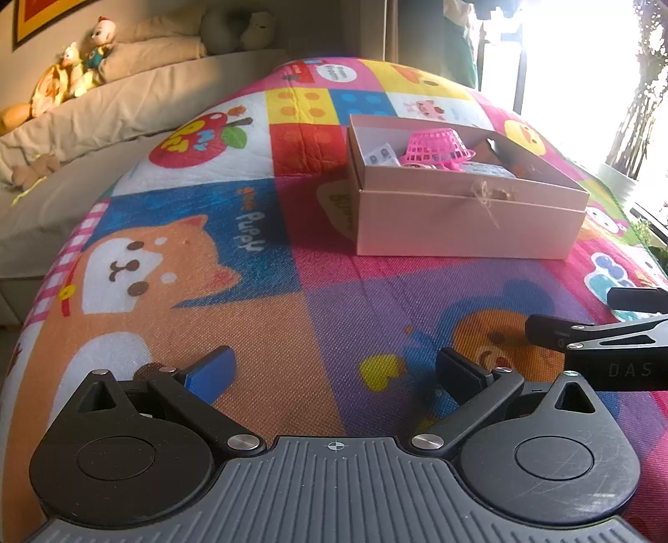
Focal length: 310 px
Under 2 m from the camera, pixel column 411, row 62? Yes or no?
Yes.
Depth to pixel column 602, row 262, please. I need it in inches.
I'd say 9.0 in.
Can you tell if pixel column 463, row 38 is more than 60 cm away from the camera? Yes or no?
Yes.
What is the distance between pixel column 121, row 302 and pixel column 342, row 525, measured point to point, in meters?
Approximately 0.200 m.
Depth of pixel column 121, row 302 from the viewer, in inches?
6.9 in.
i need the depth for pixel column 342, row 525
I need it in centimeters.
Roughly 3.9 cm from the viewpoint.
